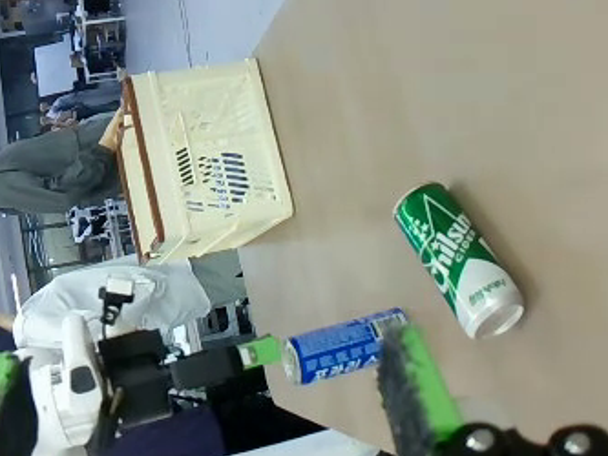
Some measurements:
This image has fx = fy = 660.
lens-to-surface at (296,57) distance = 0.829 m
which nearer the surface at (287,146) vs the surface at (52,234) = the surface at (287,146)
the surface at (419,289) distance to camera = 0.650 m
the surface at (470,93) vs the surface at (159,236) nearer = the surface at (470,93)
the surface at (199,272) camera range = 2.181 m
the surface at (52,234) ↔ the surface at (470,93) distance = 5.073 m
